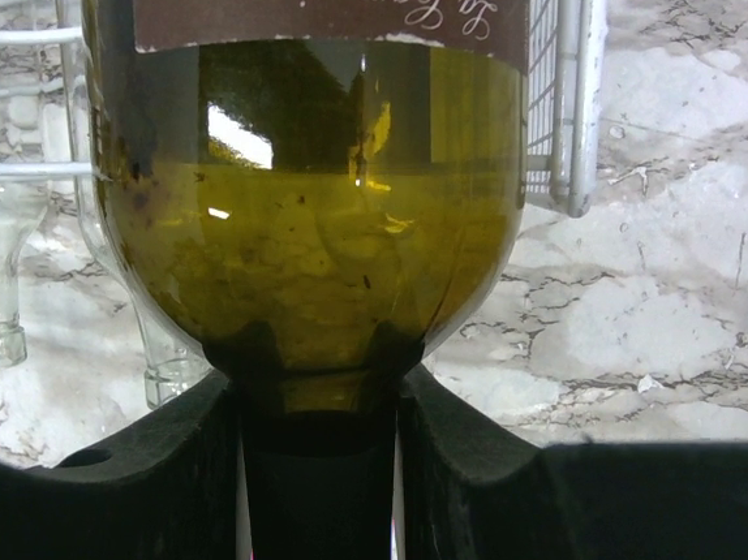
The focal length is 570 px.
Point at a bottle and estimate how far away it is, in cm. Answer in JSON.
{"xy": [309, 86], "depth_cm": 8.1}
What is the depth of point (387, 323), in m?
0.094
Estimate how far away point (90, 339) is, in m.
0.287
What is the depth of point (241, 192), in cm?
8.4
